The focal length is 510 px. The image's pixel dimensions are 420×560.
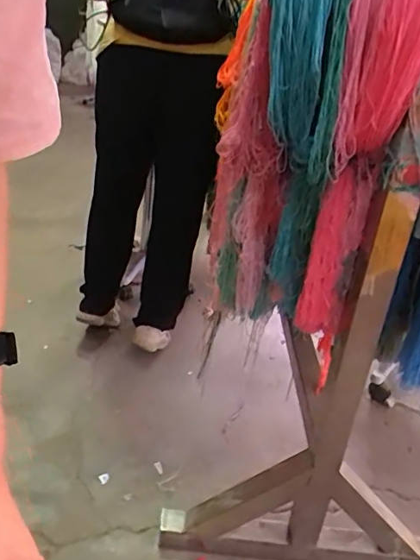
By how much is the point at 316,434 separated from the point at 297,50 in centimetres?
73.1

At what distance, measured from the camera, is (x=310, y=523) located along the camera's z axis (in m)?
1.045

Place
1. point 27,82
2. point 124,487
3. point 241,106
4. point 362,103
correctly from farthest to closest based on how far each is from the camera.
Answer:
point 124,487
point 241,106
point 362,103
point 27,82

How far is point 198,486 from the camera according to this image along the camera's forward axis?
117.2 centimetres

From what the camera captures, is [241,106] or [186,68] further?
[186,68]

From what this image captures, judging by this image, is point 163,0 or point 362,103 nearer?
point 362,103

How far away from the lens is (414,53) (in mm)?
574

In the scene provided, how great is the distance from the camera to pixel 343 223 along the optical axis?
0.794m

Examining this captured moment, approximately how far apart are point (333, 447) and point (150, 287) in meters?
0.671

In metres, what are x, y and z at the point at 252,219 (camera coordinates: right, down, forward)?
(0.076, -0.109, 0.914)

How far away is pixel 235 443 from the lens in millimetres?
1323

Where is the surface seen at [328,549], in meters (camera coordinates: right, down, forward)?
(0.236, 0.538, 1.044)

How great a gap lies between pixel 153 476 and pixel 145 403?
0.830 feet

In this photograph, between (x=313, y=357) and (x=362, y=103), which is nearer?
(x=362, y=103)

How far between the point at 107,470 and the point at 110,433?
0.372 feet

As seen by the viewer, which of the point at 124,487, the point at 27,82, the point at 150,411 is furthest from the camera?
the point at 150,411

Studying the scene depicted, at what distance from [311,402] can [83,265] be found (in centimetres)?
79.1

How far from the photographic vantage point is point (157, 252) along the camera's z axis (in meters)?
1.410

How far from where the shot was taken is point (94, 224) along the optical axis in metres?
1.447

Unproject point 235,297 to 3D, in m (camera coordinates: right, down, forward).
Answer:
(0.051, 0.035, 1.039)

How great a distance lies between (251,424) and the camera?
1.456 meters

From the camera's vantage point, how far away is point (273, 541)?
41.08 inches

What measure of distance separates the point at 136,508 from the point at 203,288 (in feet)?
2.936
